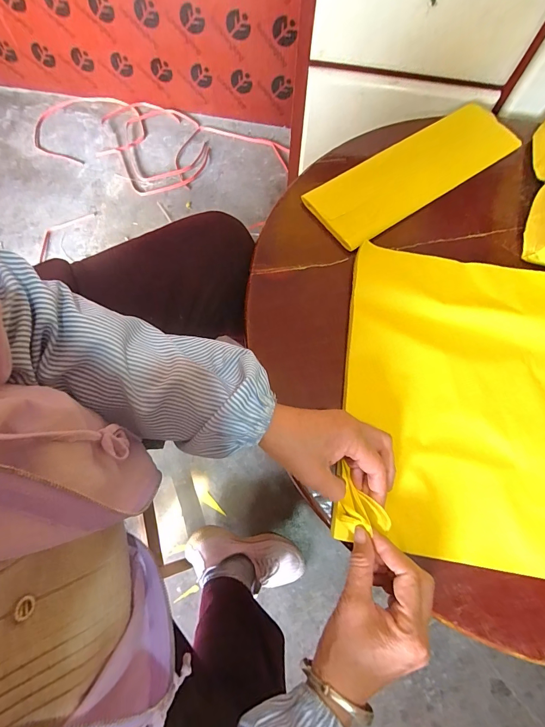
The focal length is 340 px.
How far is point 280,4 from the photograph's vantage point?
2.946 feet

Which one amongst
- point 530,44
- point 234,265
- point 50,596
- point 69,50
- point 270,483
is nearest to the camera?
point 50,596

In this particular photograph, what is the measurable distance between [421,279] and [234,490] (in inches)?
25.48

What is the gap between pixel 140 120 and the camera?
1204 mm

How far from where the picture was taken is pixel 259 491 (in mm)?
829

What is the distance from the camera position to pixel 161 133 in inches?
46.58

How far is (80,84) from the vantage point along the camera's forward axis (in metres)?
1.19

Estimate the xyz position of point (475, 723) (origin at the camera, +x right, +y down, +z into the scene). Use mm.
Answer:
(417, 739, 692)

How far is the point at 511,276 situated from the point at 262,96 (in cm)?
113.0

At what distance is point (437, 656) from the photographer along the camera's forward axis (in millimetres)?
723

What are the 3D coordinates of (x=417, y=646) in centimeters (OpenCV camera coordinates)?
(11.1, 21.7, 25.8)

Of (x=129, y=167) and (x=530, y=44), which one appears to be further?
(x=129, y=167)

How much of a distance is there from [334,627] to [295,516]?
1.826 feet

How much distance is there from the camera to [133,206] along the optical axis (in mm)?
1113

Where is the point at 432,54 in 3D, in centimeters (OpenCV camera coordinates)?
(26.3, -50.7, 55.4)

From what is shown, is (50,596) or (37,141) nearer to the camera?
(50,596)

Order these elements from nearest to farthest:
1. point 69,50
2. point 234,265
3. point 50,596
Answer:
point 50,596
point 234,265
point 69,50

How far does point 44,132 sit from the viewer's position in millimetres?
1202

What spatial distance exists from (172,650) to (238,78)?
55.95 inches

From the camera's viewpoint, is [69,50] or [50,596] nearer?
[50,596]

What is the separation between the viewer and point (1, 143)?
1.19 metres

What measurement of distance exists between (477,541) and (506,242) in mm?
396

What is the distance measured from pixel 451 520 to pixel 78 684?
1.057 ft
